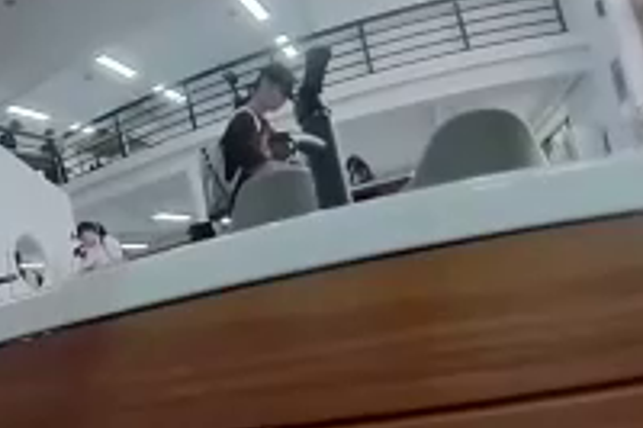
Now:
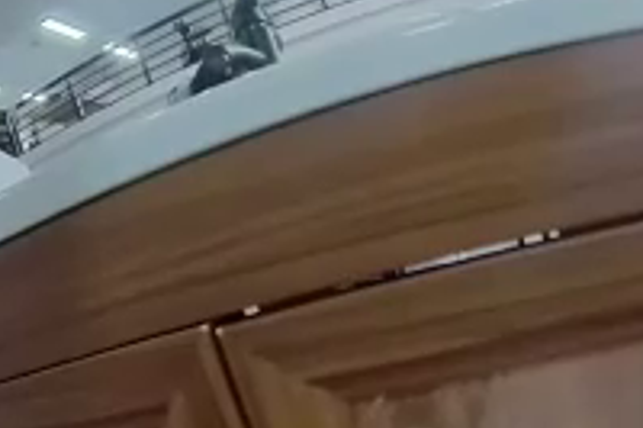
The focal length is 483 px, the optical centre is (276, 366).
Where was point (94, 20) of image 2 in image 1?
[147, 62]
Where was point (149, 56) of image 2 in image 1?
[196, 101]
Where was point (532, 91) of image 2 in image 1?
[594, 256]
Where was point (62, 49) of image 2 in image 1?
[114, 86]
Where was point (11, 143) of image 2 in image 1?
[55, 171]
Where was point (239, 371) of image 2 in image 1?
out of view
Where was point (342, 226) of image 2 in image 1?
[408, 361]
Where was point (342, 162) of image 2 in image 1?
[415, 303]
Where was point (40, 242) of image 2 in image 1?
[116, 332]
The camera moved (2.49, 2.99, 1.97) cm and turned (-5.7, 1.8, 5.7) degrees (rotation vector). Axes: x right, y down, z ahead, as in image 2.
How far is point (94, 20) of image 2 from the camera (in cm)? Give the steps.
Match in image 1: (147, 62)
Lens distortion: too large to triangulate
Depth ≈ 529.0 cm
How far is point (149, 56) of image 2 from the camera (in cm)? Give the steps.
Match in image 1: (196, 101)
Lens distortion: too large to triangulate
Depth ≈ 558.2 cm
